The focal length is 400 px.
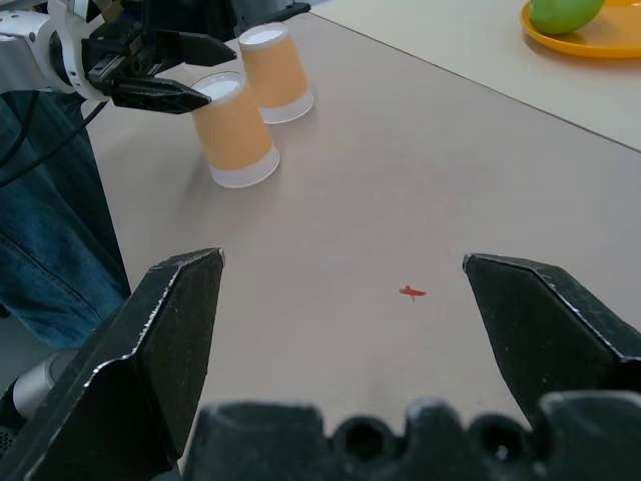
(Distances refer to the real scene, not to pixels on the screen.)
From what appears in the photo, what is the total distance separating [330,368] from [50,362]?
0.299 metres

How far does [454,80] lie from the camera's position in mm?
442

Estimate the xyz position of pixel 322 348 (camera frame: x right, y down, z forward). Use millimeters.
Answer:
(5, 68, 249)

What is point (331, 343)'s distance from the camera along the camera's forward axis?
0.250 metres

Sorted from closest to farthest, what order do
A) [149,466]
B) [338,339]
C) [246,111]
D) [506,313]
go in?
[149,466] → [506,313] → [338,339] → [246,111]

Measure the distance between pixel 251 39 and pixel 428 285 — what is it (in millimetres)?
308

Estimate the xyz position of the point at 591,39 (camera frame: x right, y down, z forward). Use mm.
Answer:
(305, -221, 430)

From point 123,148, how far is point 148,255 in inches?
8.14

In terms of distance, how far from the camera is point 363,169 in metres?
0.365

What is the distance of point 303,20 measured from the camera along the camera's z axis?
67.1cm

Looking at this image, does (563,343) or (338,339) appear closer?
(563,343)

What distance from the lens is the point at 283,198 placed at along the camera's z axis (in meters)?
0.358

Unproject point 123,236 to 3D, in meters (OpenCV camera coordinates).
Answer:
(-0.174, -0.003, 0.359)

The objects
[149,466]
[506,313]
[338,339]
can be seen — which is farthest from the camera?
[338,339]

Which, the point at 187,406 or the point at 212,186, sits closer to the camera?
the point at 187,406

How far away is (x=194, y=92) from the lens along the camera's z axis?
31.2cm

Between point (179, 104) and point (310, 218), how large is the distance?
0.140 meters

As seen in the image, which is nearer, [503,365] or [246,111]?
[503,365]

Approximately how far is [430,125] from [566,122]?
0.395ft

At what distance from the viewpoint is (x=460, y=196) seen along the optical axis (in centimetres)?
31.7

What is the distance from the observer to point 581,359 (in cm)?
6.3

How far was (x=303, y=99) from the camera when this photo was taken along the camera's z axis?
1.446 ft

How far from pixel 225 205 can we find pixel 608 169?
0.319 meters
